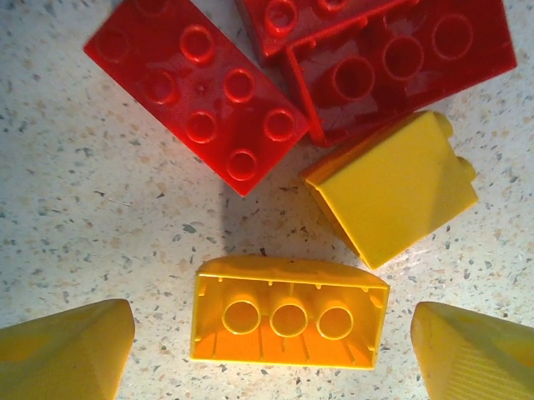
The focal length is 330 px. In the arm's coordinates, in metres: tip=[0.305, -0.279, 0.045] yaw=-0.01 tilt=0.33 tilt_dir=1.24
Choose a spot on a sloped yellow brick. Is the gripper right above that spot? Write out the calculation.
Sloped yellow brick: at (392, 187)
Where the gripper would land: (266, 294)
Offset right in the picture ≈ 0.035 m
Offset up in the picture ≈ 0.037 m
Picture right, in the arm's axes = (cos(yaw), sin(yaw)) = (cos(-0.01), sin(-0.01)) = (1.000, -0.010)
Picture up, in the arm's axes = (-sin(yaw), cos(yaw)) = (0.010, 1.000)
Move = offset right × picture right + offset up × picture up = 0.035 × (1.000, -0.010) + 0.037 × (0.010, 1.000) = (0.035, 0.037) m
New position = tip + move = (0.305, -0.279) + (0.035, 0.037) = (0.340, -0.242) m
Distance to move = √(0.035² + 0.037²) = 0.051 m
Lined up (within 0.02 m)? 0.051 ≥ 0.02, so no
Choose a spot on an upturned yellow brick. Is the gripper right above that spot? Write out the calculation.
Upturned yellow brick: at (288, 312)
Where the gripper would land: (266, 294)
Offset right in the picture ≈ 0.007 m
Offset up in the picture ≈ -0.007 m
Picture right, in the arm's axes = (cos(yaw), sin(yaw)) = (cos(-0.01), sin(-0.01)) = (1.000, -0.010)
Picture up, in the arm's axes = (-sin(yaw), cos(yaw)) = (0.010, 1.000)
Move = offset right × picture right + offset up × picture up = 0.007 × (1.000, -0.010) + (-0.007) × (0.010, 1.000) = (0.007, -0.007) m
New position = tip + move = (0.305, -0.279) + (0.007, -0.007) = (0.312, -0.286) m
Distance to move = √(0.007² + (-0.007)²) = 0.010 m
Lined up (within 0.02 m)? 0.010 < 0.02, so yes
